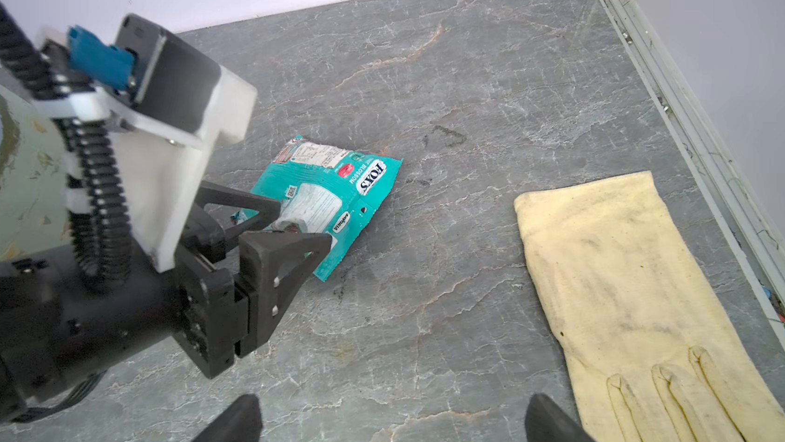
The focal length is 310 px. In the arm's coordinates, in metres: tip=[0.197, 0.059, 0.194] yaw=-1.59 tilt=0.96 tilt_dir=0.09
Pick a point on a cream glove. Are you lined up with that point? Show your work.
Cream glove: pixel (641, 303)
Spot straight below the gripper: (424, 409)
Gap right in the picture ≈ 0.181 m
Gap up in the picture ≈ 0.069 m
Picture right, in the arm's axes = (cos(yaw), sin(yaw)) = (cos(-1.59), sin(-1.59)) = (-0.019, -1.000)
Picture up, in the arm's axes = (-sin(yaw), cos(yaw)) = (1.000, -0.019)
Move = gap right × picture right + gap up × picture up = 0.181 × (-0.019, -1.000) + 0.069 × (1.000, -0.019) = (0.066, -0.182) m
New position = tip + move = (0.197, 0.059) + (0.066, -0.182) = (0.263, -0.123) m
Distance to move = √(0.066² + (-0.182)²) = 0.194 m
Lined up (within 0.02 m)? 0.194 ≥ 0.02, so no
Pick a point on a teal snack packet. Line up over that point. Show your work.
Teal snack packet: pixel (327, 196)
Spot straight below the gripper: (424, 409)
Gap right in the picture ≈ -0.076 m
Gap up in the picture ≈ 0.162 m
Picture right, in the arm's axes = (cos(yaw), sin(yaw)) = (cos(-1.59), sin(-1.59)) = (-0.019, -1.000)
Picture up, in the arm's axes = (-sin(yaw), cos(yaw)) = (1.000, -0.019)
Move = gap right × picture right + gap up × picture up = -0.076 × (-0.019, -1.000) + 0.162 × (1.000, -0.019) = (0.163, 0.073) m
New position = tip + move = (0.197, 0.059) + (0.163, 0.073) = (0.360, 0.132) m
Distance to move = √(0.163² + 0.073²) = 0.179 m
Lined up before moving (within 0.02 m)? 0.179 ≥ 0.02, so no
